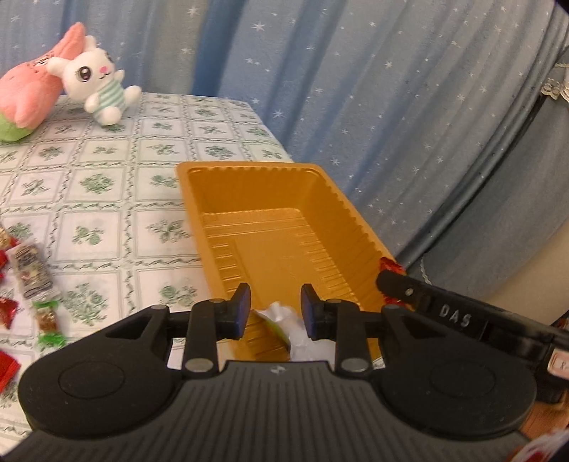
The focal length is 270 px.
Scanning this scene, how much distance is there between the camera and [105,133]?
0.372 meters

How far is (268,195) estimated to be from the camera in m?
0.364

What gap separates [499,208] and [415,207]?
15.32 inches

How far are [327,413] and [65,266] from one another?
282 millimetres

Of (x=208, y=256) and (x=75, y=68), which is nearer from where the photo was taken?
(x=208, y=256)

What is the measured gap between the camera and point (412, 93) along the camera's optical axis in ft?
2.425

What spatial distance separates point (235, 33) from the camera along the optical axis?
1.840ft

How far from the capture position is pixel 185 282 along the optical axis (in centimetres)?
25.5

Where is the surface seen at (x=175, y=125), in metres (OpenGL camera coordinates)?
(-0.194, 0.191, -0.459)

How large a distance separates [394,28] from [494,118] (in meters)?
0.542

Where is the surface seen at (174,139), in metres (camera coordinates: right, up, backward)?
(-0.179, 0.148, -0.421)

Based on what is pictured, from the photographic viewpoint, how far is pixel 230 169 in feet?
1.033

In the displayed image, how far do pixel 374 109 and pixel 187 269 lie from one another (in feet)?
2.319

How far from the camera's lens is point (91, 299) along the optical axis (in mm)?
201

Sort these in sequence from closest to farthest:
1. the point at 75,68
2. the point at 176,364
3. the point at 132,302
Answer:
1. the point at 176,364
2. the point at 132,302
3. the point at 75,68

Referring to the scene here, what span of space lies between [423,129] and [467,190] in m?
0.324

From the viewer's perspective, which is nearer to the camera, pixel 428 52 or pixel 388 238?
pixel 428 52

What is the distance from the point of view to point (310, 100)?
28.60 inches

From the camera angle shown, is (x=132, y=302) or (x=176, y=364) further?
(x=132, y=302)

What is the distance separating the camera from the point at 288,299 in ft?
0.937

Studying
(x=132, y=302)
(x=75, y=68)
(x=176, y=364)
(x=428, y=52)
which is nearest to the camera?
(x=176, y=364)

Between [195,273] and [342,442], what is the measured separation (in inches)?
9.86

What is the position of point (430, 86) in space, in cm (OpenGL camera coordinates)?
(53.1, 48.1, -72.3)
